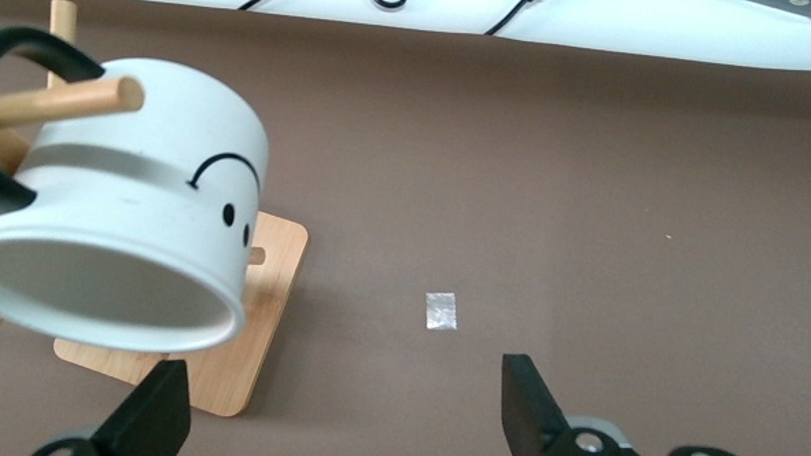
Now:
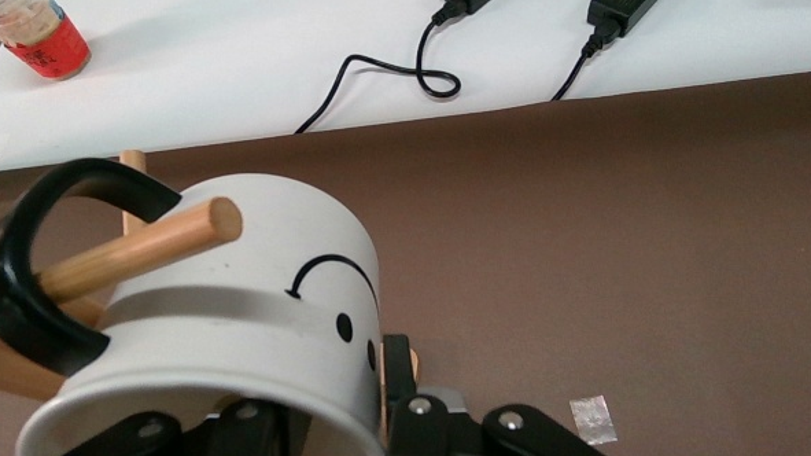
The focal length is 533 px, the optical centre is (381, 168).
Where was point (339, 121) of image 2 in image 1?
[283, 7]
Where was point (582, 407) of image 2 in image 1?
[435, 299]
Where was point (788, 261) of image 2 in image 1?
[632, 216]
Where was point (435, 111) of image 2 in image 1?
[376, 19]
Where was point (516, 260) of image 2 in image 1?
[414, 170]
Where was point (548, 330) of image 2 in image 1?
[424, 234]
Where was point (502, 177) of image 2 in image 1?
[421, 95]
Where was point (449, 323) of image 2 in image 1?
[342, 212]
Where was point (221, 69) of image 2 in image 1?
out of view
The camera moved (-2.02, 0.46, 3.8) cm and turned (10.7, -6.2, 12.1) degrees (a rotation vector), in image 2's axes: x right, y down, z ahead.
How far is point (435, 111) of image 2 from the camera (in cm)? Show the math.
In image 1: (376, 19)
Lens distortion: small
With the camera's turn undone = (376, 19) rotated by (-10.7, 6.2, -12.1) degrees = (413, 120)
Parallax in x = 413 − 435 = -22 px
Pixels from centre = 413 − 381 = 32 px
Depth = (focal length × move right − pixels from centre × move ahead) ÷ parallax = (533 × (-2.02) − 32 × 3.8) ÷ (-22) = (-1076.66 − 121.6) ÷ (-22) = -1198.26 ÷ (-22) = 54.5 cm
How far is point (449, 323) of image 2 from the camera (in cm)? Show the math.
In image 1: (342, 212)
Lens distortion: small
With the camera's turn undone = (342, 212) rotated by (-10.7, 6.2, -12.1) degrees = (420, 316)
Parallax in x = 420 − 449 = -29 px
Pixels from centre = 420 − 381 = 39 px
Depth = (focal length × move right − pixels from centre × move ahead) ÷ parallax = (533 × (-2.02) − 39 × 3.8) ÷ (-29) = (-1076.66 − 148.2) ÷ (-29) = -1224.86 ÷ (-29) = 42.2 cm
